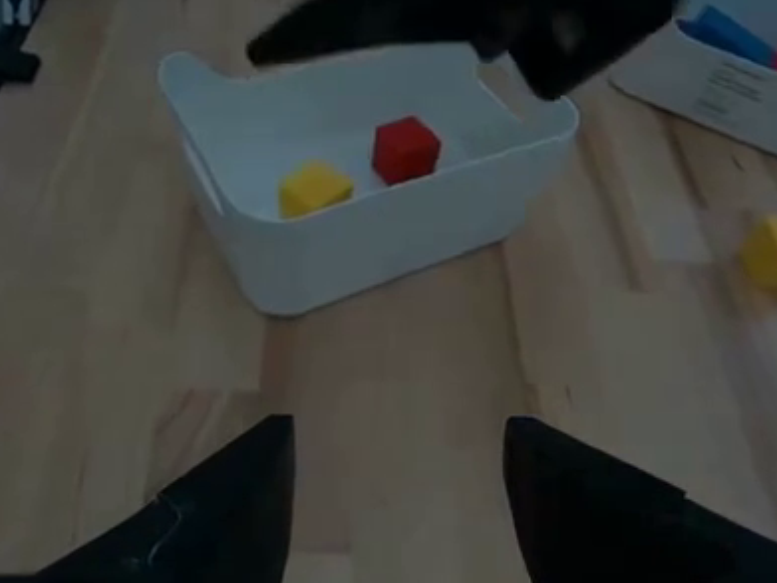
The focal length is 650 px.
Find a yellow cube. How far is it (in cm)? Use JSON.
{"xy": [312, 188], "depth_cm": 34.3}
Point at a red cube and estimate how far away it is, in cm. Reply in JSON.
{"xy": [402, 148], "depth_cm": 38.4}
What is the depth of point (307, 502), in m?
0.29
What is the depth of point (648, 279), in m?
0.39
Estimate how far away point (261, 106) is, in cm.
38.6
